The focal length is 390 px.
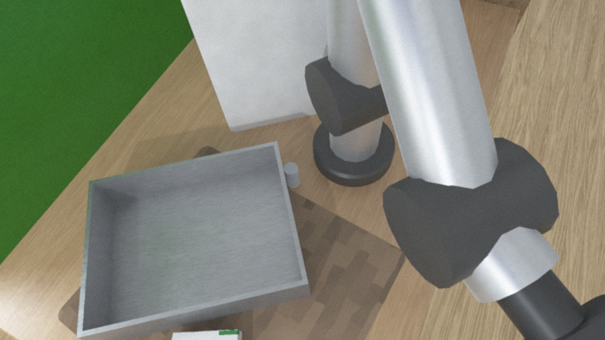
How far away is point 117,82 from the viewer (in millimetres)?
813

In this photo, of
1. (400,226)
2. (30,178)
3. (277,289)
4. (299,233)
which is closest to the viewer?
(400,226)

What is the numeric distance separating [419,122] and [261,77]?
33.0cm

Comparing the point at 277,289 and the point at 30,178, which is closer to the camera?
the point at 277,289

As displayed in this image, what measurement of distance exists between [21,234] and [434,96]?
78.8 centimetres

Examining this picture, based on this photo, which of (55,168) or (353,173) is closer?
(353,173)

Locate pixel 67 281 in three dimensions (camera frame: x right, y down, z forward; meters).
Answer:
(-0.341, 0.162, 0.559)

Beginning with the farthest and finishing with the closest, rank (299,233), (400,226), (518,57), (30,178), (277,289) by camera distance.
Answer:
(518,57), (30,178), (299,233), (277,289), (400,226)

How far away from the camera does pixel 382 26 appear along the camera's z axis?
29.9 centimetres

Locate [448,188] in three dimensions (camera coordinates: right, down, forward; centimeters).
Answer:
(11.7, 1.5, 30.8)

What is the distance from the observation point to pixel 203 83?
29.05 inches

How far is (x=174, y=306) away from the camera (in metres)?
0.529

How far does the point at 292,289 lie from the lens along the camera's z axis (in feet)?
1.551

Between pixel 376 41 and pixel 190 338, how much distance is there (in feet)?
1.353

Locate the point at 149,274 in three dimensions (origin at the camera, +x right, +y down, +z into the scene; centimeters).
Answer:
(-21.9, 15.0, 55.4)

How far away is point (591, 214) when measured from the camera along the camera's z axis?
153.8cm

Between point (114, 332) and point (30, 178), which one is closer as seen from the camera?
point (114, 332)

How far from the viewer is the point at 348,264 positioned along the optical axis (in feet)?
1.791

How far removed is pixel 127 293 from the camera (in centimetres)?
54.2

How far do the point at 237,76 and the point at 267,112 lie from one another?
102mm

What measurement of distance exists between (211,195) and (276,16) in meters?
0.287

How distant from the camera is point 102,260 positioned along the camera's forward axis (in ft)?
1.762

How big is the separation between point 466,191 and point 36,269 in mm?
601
